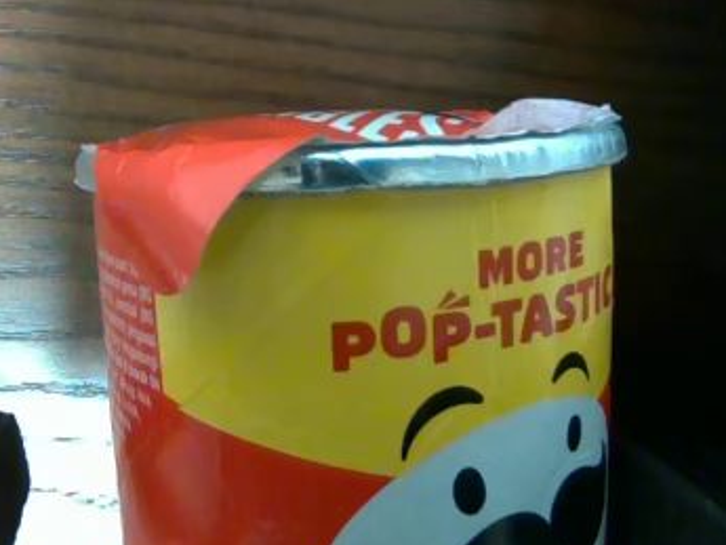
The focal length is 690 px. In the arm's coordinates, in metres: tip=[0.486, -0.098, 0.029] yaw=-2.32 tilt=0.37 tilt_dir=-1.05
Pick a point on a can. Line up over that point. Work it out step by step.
Can: at (365, 358)
Where the gripper would land: (299, 450)
Offset right in the image ≈ 0.003 m
Offset up in the image ≈ 0.023 m
Image right, in the arm's axes = (cos(yaw), sin(yaw)) = (cos(-2.32), sin(-2.32)) = (-0.681, -0.732)
Image up, in the arm's axes = (-sin(yaw), cos(yaw)) = (0.732, -0.681)
Move = offset right * image right + offset up * image up = 0.003 * (-0.681, -0.732) + 0.023 * (0.732, -0.681) = (0.015, -0.018) m
New position = tip + move = (0.486, -0.098) + (0.015, -0.018) = (0.501, -0.116) m
Distance to move = sqrt(0.015^2 + (-0.018)^2) = 0.023 m
Lined up before the move (within 0.02 m)? 0.023 >= 0.02, so no
